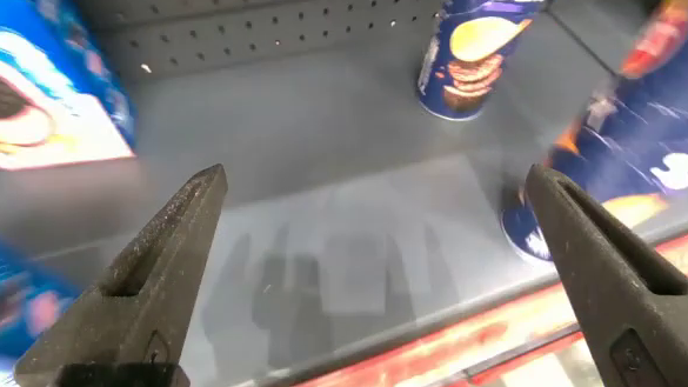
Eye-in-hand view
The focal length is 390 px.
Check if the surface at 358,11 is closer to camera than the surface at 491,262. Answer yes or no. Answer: no
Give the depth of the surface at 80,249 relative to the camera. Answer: ~264 millimetres
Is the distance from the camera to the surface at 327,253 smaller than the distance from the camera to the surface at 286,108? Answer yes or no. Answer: yes
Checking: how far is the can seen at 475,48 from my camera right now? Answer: ~294 millimetres
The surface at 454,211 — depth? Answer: ~299 millimetres
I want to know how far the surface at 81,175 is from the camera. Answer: ~296 millimetres
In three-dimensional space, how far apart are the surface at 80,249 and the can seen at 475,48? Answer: ~322 millimetres
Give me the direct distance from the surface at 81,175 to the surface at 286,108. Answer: ~171 millimetres
